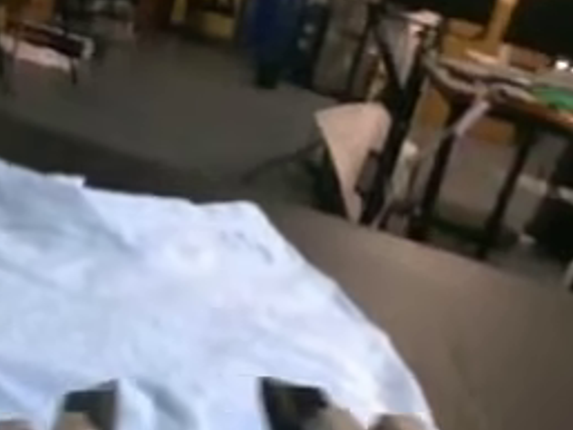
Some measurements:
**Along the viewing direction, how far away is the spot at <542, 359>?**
1.5 ft

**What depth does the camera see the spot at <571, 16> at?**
11.9 ft

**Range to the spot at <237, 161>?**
11.8 ft

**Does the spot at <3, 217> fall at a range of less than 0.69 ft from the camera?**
no

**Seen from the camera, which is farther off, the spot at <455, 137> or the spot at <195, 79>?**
the spot at <195, 79>

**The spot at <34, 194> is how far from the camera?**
1.4 ft

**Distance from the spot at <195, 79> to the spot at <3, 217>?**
16.7 ft

